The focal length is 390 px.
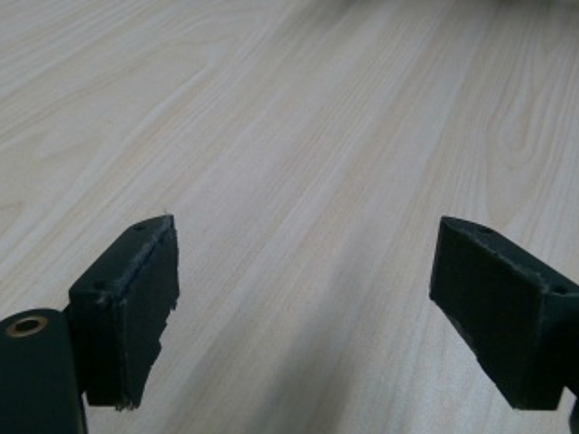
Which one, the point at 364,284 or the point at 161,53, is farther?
the point at 161,53

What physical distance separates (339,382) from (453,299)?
0.05 m

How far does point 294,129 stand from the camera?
0.19 meters

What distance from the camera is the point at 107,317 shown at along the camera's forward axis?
0.06 meters

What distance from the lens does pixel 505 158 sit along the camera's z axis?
19.6 cm

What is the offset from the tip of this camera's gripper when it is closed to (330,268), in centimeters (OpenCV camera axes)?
(1.1, 1.2, 3.6)

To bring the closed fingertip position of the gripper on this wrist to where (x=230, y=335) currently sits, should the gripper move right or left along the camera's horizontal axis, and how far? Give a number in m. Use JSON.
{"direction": "left", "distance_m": 0.024}

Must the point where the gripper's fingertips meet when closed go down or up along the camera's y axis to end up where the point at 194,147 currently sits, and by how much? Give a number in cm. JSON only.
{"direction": "up", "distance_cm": 3.9}

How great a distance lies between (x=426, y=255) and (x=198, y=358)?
3.73 inches

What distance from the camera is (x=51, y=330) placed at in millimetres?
63

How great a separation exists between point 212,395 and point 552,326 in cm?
9.3

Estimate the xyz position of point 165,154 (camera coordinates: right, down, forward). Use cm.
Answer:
(-5.4, -2.7, 17.0)

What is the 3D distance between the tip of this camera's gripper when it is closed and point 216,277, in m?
0.04

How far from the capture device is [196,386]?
121 millimetres

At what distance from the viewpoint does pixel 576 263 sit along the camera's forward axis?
0.17 metres

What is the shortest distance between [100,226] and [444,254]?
0.12 meters

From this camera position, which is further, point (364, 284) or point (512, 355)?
point (364, 284)

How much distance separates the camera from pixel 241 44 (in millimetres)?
221

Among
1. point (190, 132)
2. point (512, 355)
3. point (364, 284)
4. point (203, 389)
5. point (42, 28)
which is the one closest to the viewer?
point (512, 355)

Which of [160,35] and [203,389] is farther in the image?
[160,35]

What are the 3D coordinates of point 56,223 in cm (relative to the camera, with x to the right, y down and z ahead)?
(-8.9, 0.2, 14.5)

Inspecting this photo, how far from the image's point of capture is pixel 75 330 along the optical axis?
0.07 meters

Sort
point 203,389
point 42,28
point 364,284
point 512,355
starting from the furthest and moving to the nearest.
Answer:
point 42,28, point 364,284, point 203,389, point 512,355

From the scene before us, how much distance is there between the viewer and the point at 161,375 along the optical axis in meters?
0.12

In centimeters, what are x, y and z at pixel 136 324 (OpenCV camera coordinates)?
(-2.8, 2.0, 7.1)

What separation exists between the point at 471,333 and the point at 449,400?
0.06m

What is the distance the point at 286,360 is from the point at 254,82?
141 millimetres
